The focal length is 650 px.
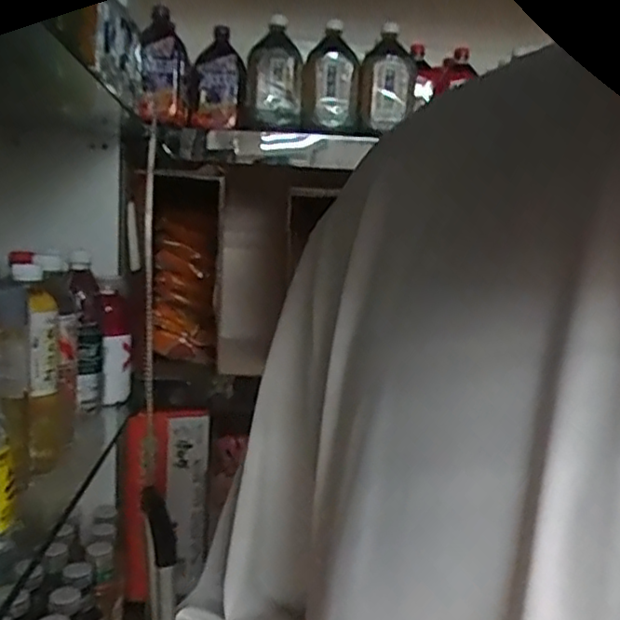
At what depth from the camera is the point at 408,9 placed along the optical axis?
1.247 metres

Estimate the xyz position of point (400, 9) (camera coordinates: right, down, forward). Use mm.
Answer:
(173, -573, 1243)

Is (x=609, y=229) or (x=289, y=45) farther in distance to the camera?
(x=289, y=45)

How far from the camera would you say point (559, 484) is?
0.174m

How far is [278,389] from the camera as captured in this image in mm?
331

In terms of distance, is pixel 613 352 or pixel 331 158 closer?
pixel 613 352

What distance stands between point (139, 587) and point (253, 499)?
0.982m

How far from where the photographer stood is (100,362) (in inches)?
35.75

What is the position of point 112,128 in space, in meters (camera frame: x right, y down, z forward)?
(-0.318, -0.292, 1.045)

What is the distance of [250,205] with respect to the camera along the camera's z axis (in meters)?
1.275

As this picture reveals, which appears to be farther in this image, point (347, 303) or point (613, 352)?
point (347, 303)

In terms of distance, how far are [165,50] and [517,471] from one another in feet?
3.648

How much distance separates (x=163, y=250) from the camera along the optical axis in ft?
4.421

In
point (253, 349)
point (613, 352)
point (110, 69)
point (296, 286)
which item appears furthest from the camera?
point (253, 349)

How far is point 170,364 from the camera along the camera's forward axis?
48.57 inches

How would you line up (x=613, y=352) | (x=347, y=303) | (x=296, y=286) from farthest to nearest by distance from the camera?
(x=296, y=286) → (x=347, y=303) → (x=613, y=352)

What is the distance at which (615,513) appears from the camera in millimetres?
166

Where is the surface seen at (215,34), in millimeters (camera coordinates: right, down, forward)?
(-176, -513, 1214)

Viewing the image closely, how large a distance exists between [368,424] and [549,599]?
0.087 metres

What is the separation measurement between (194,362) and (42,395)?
59.3 centimetres

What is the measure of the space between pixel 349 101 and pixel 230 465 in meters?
0.783

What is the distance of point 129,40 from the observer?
1036mm

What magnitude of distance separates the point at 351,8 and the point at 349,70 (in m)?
0.141
